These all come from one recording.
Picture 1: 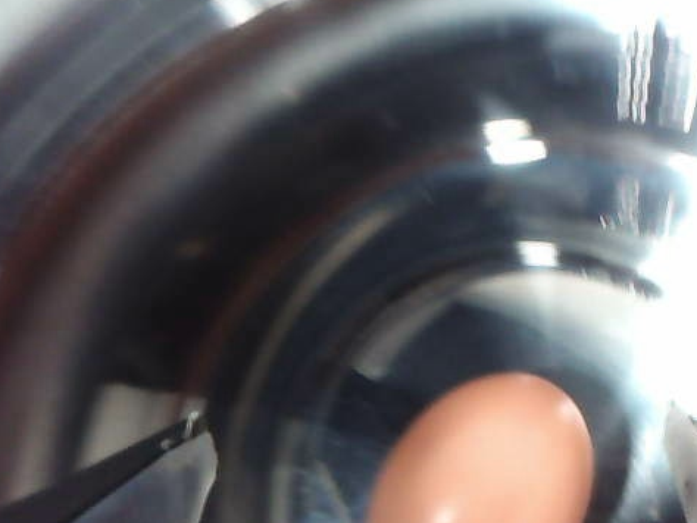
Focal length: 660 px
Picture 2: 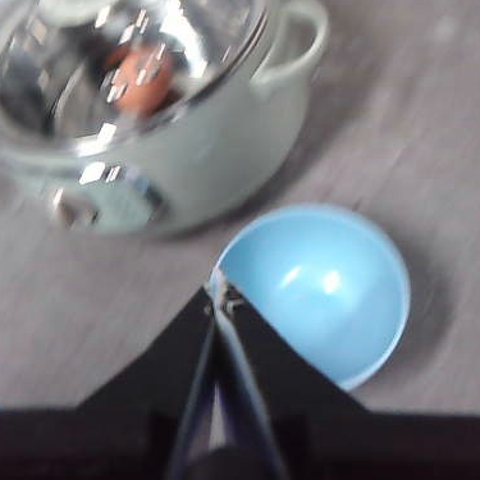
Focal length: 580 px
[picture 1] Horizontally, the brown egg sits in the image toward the right.
